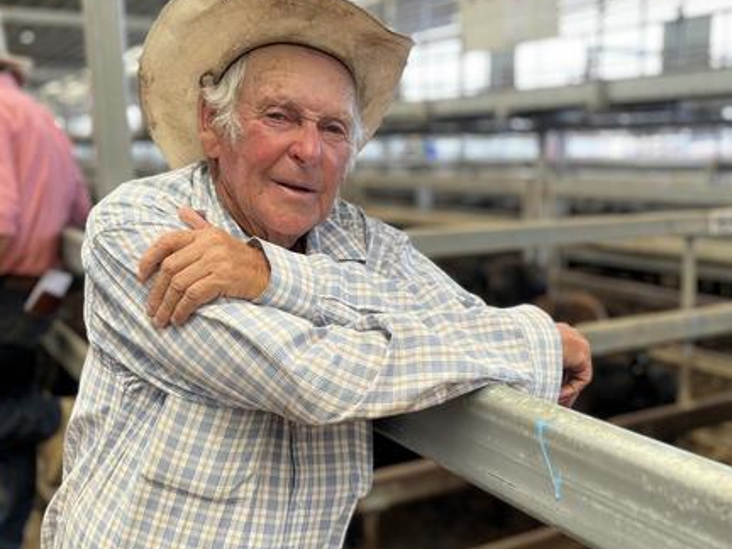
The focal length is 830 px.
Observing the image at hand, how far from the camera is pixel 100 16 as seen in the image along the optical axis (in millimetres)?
2329

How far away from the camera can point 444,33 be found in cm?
1070

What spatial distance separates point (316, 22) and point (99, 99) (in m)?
1.30

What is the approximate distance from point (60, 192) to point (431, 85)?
26.5 feet

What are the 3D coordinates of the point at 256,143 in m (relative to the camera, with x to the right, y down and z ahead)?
(-0.16, -0.20, 1.28)

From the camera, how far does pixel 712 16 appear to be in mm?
4746

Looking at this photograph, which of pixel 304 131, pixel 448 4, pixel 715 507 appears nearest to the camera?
pixel 715 507

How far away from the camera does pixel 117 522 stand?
116 centimetres

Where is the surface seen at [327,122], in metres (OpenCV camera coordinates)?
(-0.06, -0.24, 1.32)

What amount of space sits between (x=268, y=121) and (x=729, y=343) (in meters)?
5.69

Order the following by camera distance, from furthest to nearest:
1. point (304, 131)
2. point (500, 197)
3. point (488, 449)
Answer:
1. point (500, 197)
2. point (304, 131)
3. point (488, 449)

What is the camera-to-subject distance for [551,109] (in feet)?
18.4

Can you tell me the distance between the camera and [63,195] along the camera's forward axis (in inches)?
105

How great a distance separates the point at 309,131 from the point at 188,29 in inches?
11.9

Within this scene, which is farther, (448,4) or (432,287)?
(448,4)

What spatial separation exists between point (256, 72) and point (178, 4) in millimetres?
202

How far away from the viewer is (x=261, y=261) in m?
1.11

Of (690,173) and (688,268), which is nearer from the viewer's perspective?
(688,268)

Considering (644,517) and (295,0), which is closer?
(644,517)

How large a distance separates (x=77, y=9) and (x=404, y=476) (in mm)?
9320

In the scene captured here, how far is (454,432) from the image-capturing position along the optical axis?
102 cm

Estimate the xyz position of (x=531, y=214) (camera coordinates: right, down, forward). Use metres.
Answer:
(1.36, -0.50, 6.78)

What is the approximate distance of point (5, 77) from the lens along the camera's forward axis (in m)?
2.70
